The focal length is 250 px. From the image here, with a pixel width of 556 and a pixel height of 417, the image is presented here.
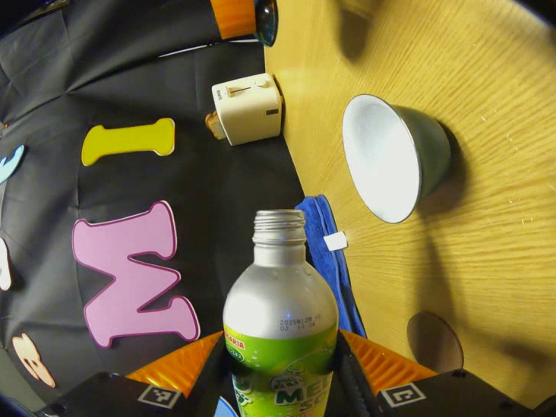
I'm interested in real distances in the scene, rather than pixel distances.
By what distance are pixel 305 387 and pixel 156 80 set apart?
2.464ft

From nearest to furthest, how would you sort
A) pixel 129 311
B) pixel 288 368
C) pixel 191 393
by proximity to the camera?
pixel 191 393 → pixel 288 368 → pixel 129 311

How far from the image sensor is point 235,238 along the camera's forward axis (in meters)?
0.48

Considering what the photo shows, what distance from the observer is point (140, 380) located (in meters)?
0.06

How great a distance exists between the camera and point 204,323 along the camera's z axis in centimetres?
38.9

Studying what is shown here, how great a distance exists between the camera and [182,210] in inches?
18.90

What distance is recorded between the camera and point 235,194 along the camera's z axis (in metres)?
0.52

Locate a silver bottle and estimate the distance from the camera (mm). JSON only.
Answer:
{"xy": [279, 325], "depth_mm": 85}

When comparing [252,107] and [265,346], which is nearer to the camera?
[265,346]

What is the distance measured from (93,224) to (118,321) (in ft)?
0.79

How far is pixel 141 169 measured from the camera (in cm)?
50.0

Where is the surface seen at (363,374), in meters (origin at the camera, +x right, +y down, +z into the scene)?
(0.036, 0.078, 0.075)

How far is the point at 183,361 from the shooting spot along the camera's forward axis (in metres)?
0.08

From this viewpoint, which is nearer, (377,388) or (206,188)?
(377,388)

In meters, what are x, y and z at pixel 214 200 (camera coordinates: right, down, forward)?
(-0.135, -0.019, 0.507)

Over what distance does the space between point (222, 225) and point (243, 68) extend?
497 mm

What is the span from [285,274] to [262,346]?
3.7 centimetres

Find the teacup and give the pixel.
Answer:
(391, 158)

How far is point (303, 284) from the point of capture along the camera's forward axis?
3.84 inches
